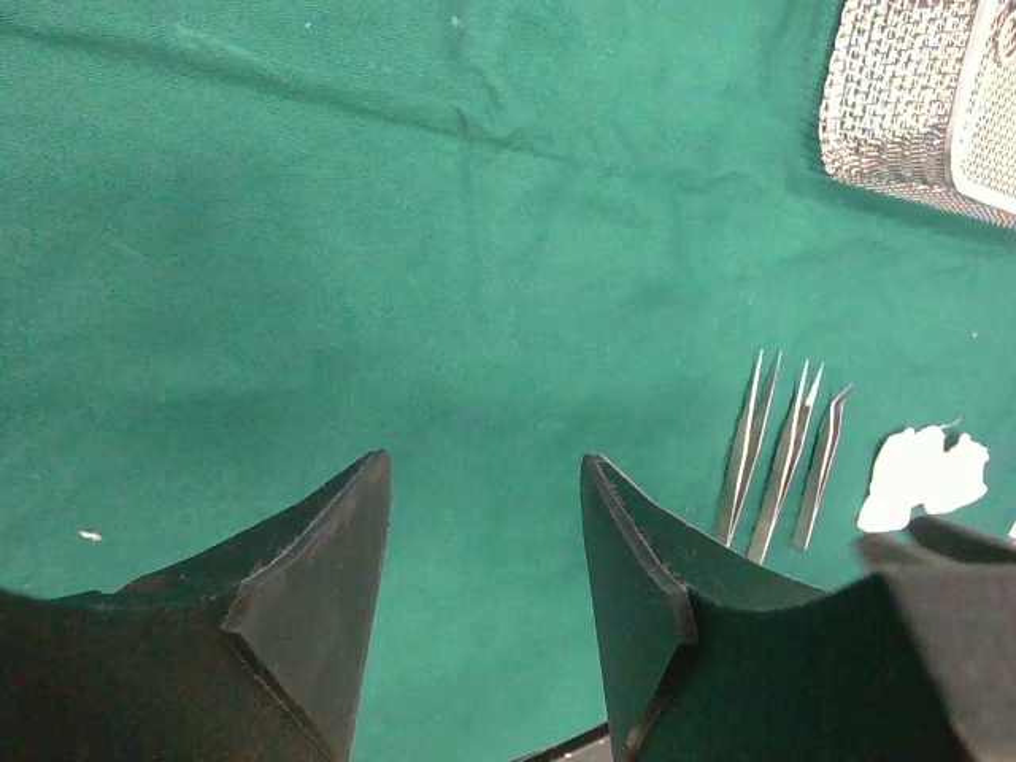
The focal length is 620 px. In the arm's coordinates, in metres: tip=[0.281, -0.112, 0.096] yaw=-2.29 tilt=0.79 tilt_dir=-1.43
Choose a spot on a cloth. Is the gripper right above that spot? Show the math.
Cloth: pixel (492, 242)
Where the gripper would land: (364, 385)
Offset right in the picture: about 0.050 m
Offset up in the picture: about 0.046 m
Picture right, in the arm's axes = (cos(yaw), sin(yaw)) = (cos(-2.29), sin(-2.29)) = (-0.659, -0.752)
Picture up, in the arm's axes = (-sin(yaw), cos(yaw)) = (0.752, -0.659)
Move = offset right * picture right + offset up * picture up = 0.050 * (-0.659, -0.752) + 0.046 * (0.752, -0.659) = (0.002, -0.068) m
New position = tip + move = (0.281, -0.112) + (0.002, -0.068) = (0.283, -0.180) m
Distance to move = sqrt(0.002^2 + (-0.068)^2) = 0.068 m
Lined up (within 0.02 m)? 0.068 >= 0.02, so no
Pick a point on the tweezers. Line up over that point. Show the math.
Tweezers: pixel (796, 427)
Where the gripper would land: (364, 385)
Offset right in the picture: about 0.263 m
Offset up in the picture: about -0.071 m
Picture right, in the arm's axes = (cos(yaw), sin(yaw)) = (cos(-2.29), sin(-2.29)) = (-0.659, -0.752)
Picture up, in the arm's axes = (-sin(yaw), cos(yaw)) = (0.752, -0.659)
Move = offset right * picture right + offset up * picture up = 0.263 * (-0.659, -0.752) + (-0.071) * (0.752, -0.659) = (-0.227, -0.151) m
New position = tip + move = (0.281, -0.112) + (-0.227, -0.151) = (0.054, -0.263) m
Distance to move = sqrt((-0.227)^2 + (-0.151)^2) = 0.273 m
Lined up to begin with (within 0.02 m)? 0.273 >= 0.02, so no
